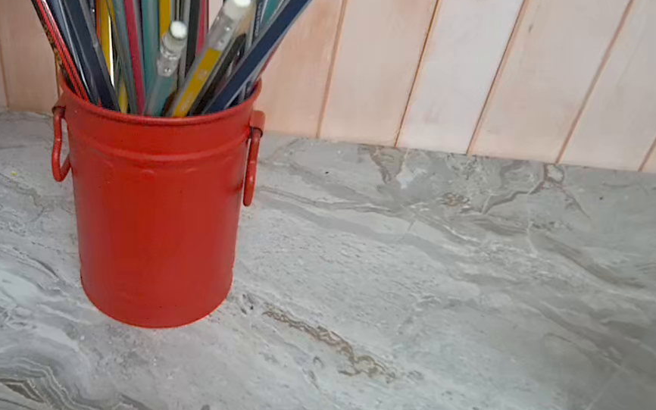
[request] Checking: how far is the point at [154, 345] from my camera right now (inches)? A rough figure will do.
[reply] Close to 10 inches.
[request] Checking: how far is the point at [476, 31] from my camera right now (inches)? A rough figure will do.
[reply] Close to 18 inches.
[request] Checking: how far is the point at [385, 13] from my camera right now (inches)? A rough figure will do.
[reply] Close to 17 inches.
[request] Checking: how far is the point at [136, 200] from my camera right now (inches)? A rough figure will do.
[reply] Close to 8 inches.
